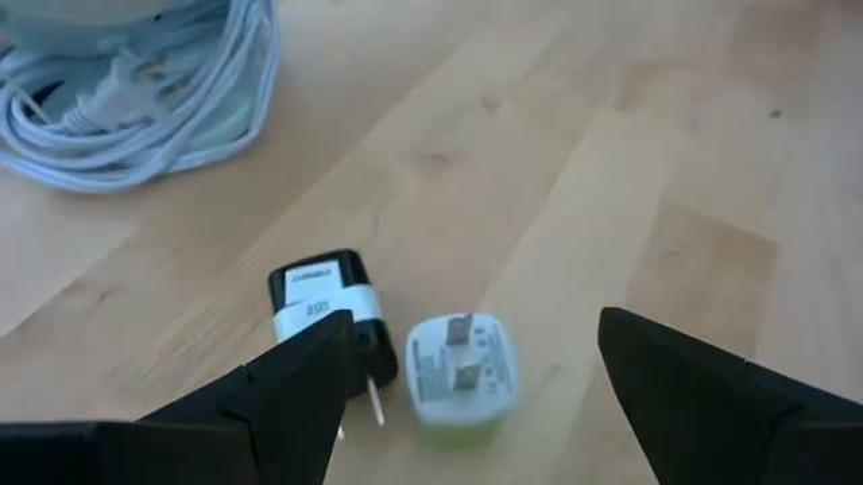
<question>Drawing a vertical line through the green-and-white plug adapter at (x=460, y=354), how many of the black plug adapter at (x=321, y=284) and the green-and-white plug adapter at (x=460, y=354) lie strictly to its left in the picture: one or none? Return JSON.</question>
<answer>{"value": "one"}</answer>
<question>If the green-and-white plug adapter at (x=460, y=354) were shoved straight away from the black plug adapter at (x=321, y=284), which way would it slide in the camera's view, right or left? Return JSON.</question>
<answer>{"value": "right"}</answer>
